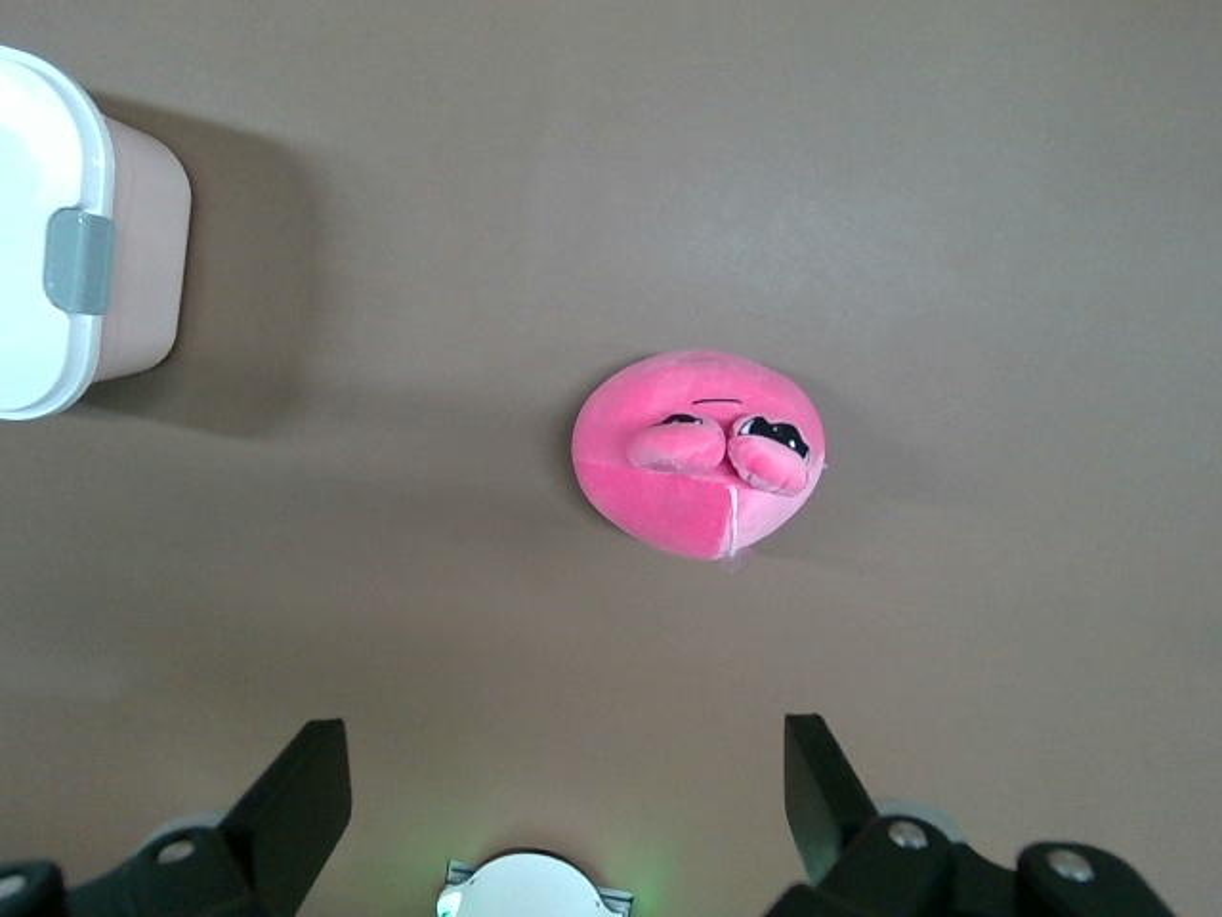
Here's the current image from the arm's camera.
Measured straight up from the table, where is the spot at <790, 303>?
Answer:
0.0 inches
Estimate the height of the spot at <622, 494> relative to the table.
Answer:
4.4 inches
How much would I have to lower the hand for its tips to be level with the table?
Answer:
18.9 inches
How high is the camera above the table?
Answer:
24.8 inches
